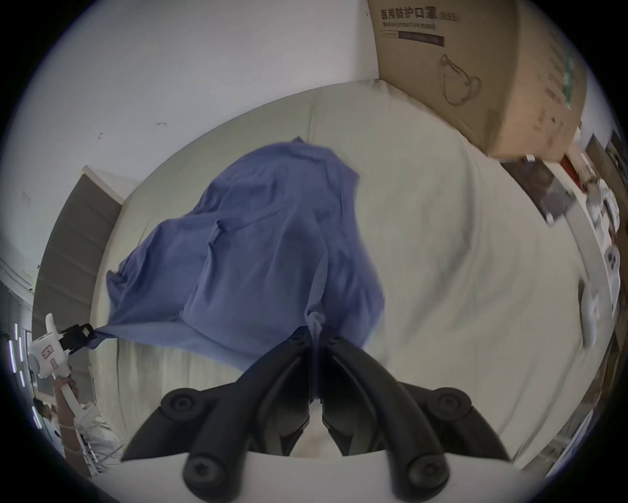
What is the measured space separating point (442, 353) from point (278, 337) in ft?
0.56

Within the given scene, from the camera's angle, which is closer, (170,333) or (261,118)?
(170,333)

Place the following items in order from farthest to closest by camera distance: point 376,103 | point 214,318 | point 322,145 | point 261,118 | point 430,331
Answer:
point 261,118, point 376,103, point 322,145, point 214,318, point 430,331

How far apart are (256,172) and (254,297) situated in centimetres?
22.6

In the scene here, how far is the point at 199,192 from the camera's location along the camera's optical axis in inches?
14.30

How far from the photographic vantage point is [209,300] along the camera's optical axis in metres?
0.22

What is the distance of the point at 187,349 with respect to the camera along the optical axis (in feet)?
0.67

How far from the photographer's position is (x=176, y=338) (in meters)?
0.21

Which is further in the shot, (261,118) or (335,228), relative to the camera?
(261,118)

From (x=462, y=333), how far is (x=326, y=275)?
6.47 inches

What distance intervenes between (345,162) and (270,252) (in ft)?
0.63

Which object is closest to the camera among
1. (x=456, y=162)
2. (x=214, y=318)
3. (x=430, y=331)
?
(x=430, y=331)

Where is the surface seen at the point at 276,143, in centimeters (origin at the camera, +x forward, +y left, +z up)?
(33.4, 7.7, 22.0)

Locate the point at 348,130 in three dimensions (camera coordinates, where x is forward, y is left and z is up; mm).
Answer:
(329, -71, 250)

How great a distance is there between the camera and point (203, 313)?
21.5 cm

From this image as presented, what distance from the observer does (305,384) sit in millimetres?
78

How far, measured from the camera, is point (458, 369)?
5.00 inches

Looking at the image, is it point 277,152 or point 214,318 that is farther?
point 277,152

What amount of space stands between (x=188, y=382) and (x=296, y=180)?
349 mm

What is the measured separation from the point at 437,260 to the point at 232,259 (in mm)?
263

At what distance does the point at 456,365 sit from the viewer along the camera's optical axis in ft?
0.42

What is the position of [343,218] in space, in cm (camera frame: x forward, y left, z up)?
(23.2, -3.8, 4.3)

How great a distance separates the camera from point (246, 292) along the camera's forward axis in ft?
0.71
